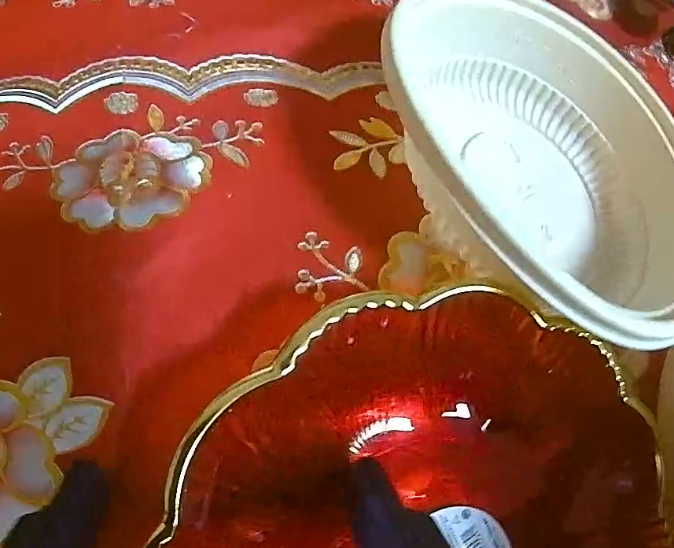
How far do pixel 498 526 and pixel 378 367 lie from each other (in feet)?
0.22

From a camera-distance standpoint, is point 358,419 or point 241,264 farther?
point 241,264

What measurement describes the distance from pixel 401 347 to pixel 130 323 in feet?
0.24

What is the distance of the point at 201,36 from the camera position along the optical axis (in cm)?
18.0

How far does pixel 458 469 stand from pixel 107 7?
229 millimetres

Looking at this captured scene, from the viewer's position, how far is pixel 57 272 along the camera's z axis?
0.13 metres

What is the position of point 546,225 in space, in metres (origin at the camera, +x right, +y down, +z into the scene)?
(0.086, -0.021, 0.183)

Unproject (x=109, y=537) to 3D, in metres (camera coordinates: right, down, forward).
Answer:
(-0.057, 0.068, 0.102)

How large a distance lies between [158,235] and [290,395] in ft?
0.22

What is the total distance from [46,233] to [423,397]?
0.400ft

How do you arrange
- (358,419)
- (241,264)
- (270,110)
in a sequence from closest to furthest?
(358,419)
(241,264)
(270,110)

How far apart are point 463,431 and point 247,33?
0.563 ft

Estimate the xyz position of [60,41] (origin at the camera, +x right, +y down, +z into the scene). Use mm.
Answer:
(-108, -104, 165)

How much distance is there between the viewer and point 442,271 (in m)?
0.16

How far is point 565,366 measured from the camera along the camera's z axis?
0.413 feet

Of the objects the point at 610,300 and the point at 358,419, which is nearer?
the point at 358,419

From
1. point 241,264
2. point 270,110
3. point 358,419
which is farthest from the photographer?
point 270,110

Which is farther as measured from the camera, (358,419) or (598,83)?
(598,83)

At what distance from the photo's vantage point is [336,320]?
0.11 m

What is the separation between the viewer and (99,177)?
5.61 inches

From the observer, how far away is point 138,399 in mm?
119

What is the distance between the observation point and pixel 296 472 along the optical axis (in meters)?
0.11

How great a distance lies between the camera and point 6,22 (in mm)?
165
